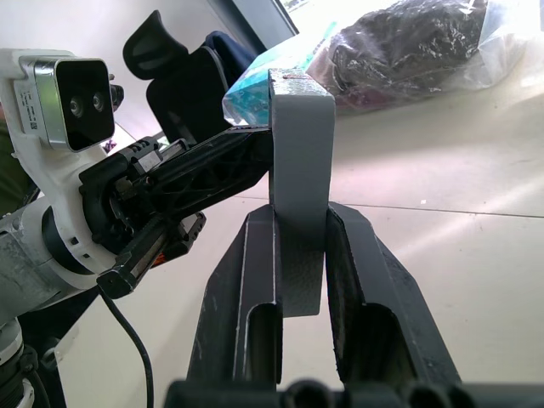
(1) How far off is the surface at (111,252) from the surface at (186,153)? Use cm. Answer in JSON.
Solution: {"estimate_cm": 6.8}
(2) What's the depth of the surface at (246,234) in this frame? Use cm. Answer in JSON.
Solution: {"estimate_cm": 8.2}
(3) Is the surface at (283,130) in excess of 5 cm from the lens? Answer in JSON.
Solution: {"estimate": true}
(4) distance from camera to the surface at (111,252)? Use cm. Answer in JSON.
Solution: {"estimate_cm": 16.9}
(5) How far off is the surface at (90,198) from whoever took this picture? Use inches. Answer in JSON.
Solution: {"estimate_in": 6.3}
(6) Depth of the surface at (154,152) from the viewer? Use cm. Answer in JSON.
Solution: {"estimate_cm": 18.2}
